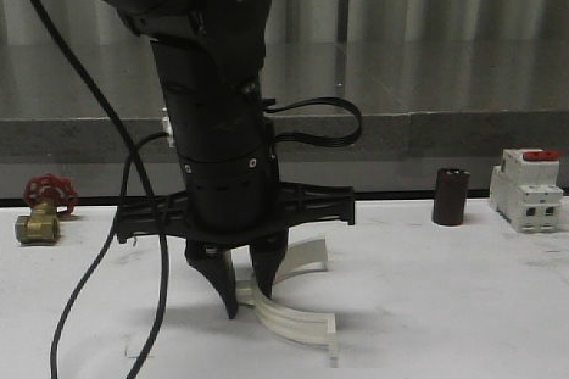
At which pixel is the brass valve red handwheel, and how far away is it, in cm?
(53, 196), 59.9 cm
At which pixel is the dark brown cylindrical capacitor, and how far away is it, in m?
(452, 184), 0.574 m
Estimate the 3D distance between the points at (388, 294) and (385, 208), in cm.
18.5
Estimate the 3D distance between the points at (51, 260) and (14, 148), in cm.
16.1
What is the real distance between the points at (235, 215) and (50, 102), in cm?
101.2
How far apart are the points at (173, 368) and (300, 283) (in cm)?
14.7
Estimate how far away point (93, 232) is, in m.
0.595
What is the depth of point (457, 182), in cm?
57.6
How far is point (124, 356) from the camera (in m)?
0.405
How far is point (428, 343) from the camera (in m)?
0.415
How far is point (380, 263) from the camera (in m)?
0.524
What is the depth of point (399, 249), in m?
0.550
